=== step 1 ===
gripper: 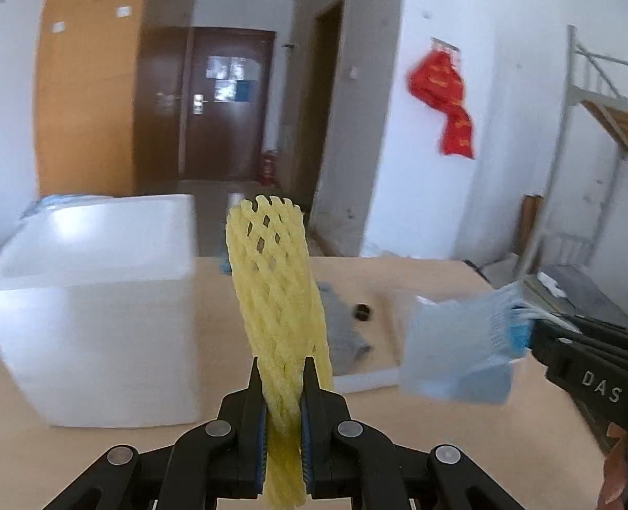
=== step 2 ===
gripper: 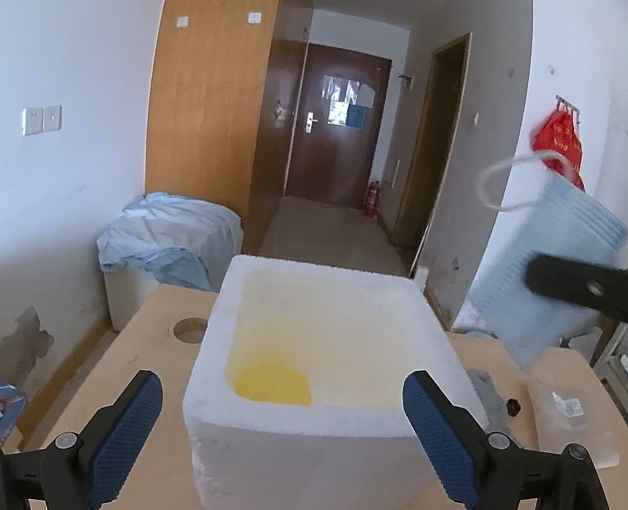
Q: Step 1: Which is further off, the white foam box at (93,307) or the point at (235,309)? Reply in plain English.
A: The point at (235,309) is farther.
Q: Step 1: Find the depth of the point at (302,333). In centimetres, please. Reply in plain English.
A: Looks like 9.7 centimeters.
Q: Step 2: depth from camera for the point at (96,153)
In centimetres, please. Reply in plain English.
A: It's about 101.9 centimeters away.
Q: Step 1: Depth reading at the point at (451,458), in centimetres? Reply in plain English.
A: That's 6.2 centimeters.
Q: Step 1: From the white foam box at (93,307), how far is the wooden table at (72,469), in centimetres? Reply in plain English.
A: Around 16.1 centimeters, point to point.
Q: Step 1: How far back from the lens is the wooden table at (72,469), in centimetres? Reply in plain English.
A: The wooden table at (72,469) sits about 16.4 centimeters away.
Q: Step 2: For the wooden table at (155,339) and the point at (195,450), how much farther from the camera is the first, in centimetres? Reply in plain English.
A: My estimate is 23.6 centimeters.
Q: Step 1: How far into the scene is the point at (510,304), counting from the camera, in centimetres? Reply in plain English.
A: About 15.2 centimeters from the camera.
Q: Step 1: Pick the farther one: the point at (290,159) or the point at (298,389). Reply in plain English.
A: The point at (290,159) is the more distant one.
